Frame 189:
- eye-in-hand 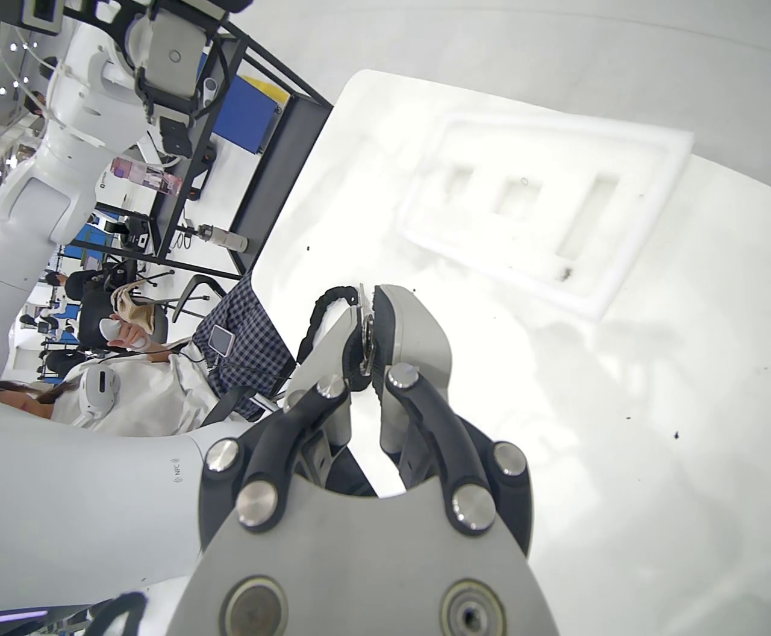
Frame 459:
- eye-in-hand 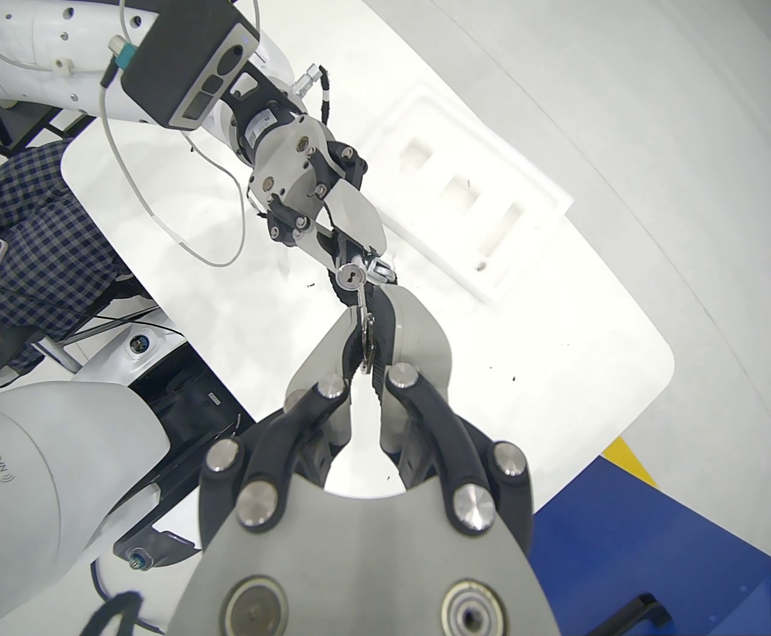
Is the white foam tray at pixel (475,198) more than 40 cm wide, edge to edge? no
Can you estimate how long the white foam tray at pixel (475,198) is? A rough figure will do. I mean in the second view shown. roughly 32 cm
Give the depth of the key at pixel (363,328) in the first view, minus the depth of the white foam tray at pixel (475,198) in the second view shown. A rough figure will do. -33 cm
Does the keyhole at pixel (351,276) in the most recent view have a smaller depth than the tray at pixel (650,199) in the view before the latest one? yes
